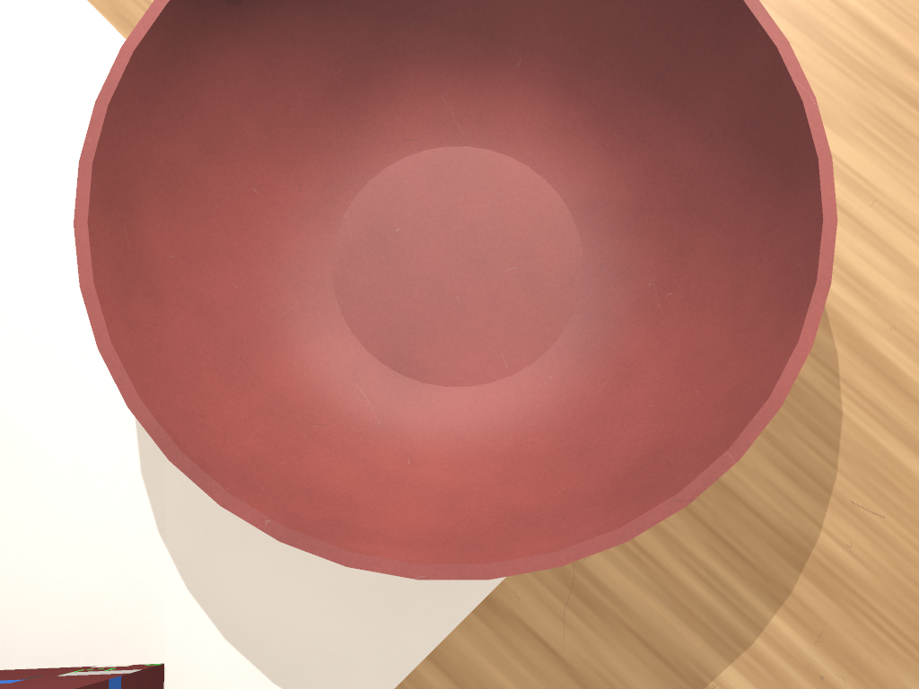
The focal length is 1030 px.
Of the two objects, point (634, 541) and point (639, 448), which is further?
point (634, 541)

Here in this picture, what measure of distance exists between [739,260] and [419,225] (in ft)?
0.27

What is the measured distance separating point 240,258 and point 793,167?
13.4cm

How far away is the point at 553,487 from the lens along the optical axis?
0.23 meters

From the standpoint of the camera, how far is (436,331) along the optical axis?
26.6 cm

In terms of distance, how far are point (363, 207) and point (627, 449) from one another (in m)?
0.10

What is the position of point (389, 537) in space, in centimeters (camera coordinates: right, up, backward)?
(-1.5, -4.1, -21.6)

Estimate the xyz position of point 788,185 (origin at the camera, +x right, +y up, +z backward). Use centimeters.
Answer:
(7.3, 3.6, -22.9)

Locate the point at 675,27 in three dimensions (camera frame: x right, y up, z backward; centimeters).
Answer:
(5.2, 7.6, -24.6)

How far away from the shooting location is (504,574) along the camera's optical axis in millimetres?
201

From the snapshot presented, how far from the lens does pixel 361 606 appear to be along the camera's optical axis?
0.835ft

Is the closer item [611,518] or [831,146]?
[611,518]

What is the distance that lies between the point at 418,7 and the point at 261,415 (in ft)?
0.36

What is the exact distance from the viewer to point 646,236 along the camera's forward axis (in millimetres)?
264

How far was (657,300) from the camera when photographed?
0.846 feet

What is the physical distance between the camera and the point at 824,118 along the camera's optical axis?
0.929 feet

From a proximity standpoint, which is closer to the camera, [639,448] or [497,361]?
[639,448]

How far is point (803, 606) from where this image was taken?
255mm

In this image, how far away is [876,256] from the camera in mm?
274

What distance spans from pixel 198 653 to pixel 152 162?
0.12 m

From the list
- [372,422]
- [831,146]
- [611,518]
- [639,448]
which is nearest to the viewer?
[611,518]

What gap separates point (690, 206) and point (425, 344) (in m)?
0.07

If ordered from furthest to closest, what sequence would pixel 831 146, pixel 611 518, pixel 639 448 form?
pixel 831 146 > pixel 639 448 > pixel 611 518
